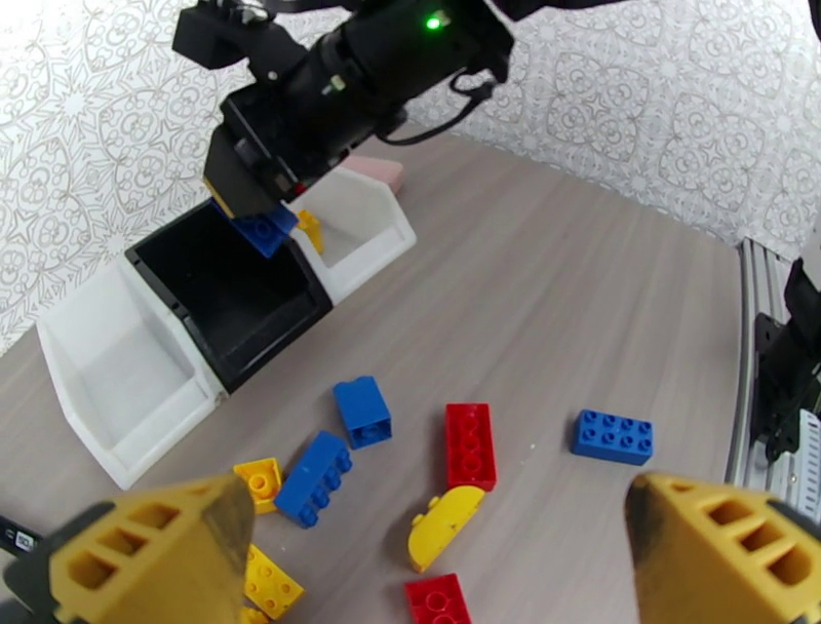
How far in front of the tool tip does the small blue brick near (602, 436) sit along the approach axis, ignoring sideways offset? Roughly 15.0 cm
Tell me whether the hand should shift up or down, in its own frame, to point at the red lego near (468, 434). Down
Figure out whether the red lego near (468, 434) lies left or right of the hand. Right
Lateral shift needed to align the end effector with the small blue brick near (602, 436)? Right by 12.6 cm
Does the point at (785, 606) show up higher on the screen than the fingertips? No
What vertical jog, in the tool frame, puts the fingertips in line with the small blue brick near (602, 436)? Down by 14.0 cm
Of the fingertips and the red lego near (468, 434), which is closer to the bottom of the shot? The fingertips
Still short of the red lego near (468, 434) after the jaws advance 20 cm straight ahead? No
